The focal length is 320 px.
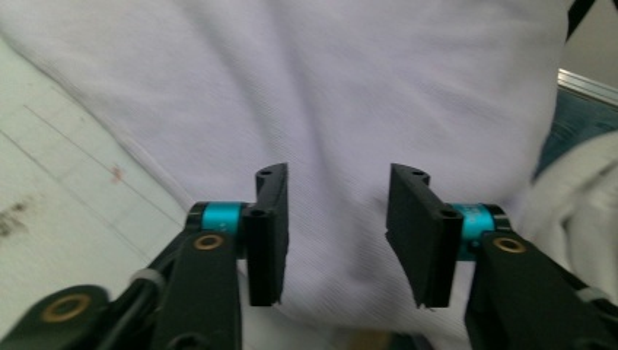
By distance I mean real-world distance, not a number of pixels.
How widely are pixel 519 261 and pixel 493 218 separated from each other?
17 millimetres

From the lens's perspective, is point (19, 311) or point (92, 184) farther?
point (92, 184)

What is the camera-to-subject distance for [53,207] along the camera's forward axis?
16.3 cm

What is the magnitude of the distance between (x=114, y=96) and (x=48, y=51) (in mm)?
80

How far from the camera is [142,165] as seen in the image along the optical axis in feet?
0.58

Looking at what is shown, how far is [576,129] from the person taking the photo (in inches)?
11.62

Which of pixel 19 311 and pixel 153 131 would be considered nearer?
pixel 19 311

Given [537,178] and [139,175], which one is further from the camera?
[537,178]

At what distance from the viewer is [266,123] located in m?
0.18

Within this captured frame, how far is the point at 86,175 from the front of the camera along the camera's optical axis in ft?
0.57

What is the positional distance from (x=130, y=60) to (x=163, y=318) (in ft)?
0.73

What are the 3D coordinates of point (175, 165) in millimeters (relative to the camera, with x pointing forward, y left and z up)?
(174, 74, 5)

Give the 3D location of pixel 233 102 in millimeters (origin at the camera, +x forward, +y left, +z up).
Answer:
(191, 45, 44)

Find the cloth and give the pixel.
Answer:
(350, 88)

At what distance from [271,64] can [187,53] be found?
6.3 centimetres

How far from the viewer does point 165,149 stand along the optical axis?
0.592 feet

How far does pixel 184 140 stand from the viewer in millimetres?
182

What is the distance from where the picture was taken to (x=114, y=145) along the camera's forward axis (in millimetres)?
184
